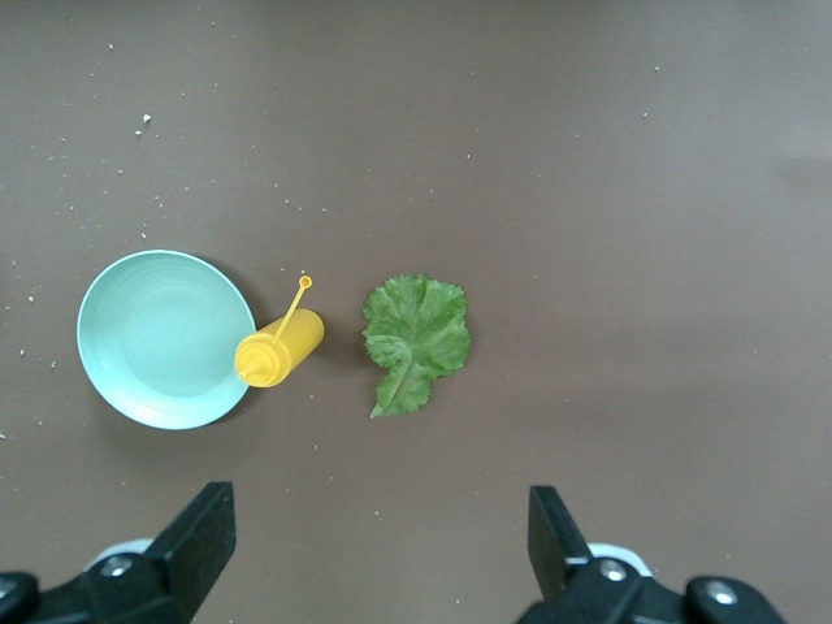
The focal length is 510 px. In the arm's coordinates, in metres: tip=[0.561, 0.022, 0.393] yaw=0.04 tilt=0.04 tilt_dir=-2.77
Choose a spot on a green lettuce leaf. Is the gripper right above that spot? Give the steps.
Green lettuce leaf: at (417, 337)
Where the gripper would land: (418, 324)
Offset right in the image ≈ -0.002 m
Offset up in the image ≈ -0.014 m
Image right, in the arm's axes = (cos(yaw), sin(yaw)) = (cos(0.04), sin(0.04)) = (0.999, 0.040)
Image up, in the arm's axes = (-sin(yaw), cos(yaw)) = (-0.040, 0.999)
Move = offset right × image right + offset up × image up = -0.002 × (0.999, 0.040) + (-0.014) × (-0.040, 0.999) = (-0.001, -0.014) m
Target = tip + move = (0.561, 0.022) + (-0.001, -0.014) = (0.560, 0.008) m
Distance to move = √((-0.001)² + (-0.014)²) = 0.014 m
Lined up (within 0.02 m)? 0.014 < 0.02, so yes
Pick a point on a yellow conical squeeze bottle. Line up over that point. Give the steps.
Yellow conical squeeze bottle: at (269, 354)
Where the gripper would land: (418, 324)
Offset right in the image ≈ -0.117 m
Offset up in the image ≈ -0.003 m
Image right, in the arm's axes = (cos(yaw), sin(yaw)) = (cos(0.04), sin(0.04)) = (0.999, 0.040)
Image up, in the arm's axes = (-sin(yaw), cos(yaw)) = (-0.040, 0.999)
Move = offset right × image right + offset up × image up = -0.117 × (0.999, 0.040) + (-0.003) × (-0.040, 0.999) = (-0.117, -0.008) m
Target = tip + move = (0.561, 0.022) + (-0.117, -0.008) = (0.444, 0.014) m
Distance to move = √((-0.117)² + (-0.008)²) = 0.117 m
Lined up before moving (within 0.02 m)? 0.117 ≥ 0.02, so no
